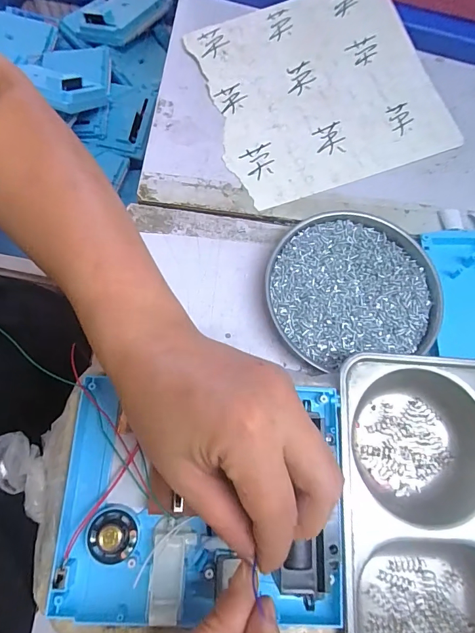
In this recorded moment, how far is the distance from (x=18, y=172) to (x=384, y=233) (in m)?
0.272

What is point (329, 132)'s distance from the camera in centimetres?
36.3

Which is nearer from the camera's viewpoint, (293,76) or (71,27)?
(293,76)

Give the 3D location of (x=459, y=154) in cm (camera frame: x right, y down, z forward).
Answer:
(21.3, -15.6, 37.1)

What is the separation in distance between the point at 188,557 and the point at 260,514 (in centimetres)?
9.5

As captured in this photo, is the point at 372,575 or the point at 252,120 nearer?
the point at 372,575

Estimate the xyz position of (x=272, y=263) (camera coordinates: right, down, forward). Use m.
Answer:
(0.028, -0.043, 0.309)

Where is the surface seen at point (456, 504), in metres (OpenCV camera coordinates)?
(0.143, 0.123, 0.252)

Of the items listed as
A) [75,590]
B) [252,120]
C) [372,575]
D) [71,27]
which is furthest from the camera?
[71,27]

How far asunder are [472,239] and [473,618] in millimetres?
280

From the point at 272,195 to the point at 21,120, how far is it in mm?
194

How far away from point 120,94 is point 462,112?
0.583 m

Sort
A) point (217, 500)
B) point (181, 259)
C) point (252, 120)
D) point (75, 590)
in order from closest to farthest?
point (217, 500), point (75, 590), point (181, 259), point (252, 120)

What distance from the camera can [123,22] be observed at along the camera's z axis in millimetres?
743

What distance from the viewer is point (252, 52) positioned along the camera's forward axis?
1.275ft

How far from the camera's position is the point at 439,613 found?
0.253 metres

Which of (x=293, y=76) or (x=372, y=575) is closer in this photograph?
(x=372, y=575)

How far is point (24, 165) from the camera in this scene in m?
0.231

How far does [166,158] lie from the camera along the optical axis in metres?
0.346

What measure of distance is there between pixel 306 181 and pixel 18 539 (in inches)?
14.76

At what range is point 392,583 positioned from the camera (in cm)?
25.7

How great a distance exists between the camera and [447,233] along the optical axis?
33.3cm

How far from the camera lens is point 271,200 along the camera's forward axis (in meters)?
0.338
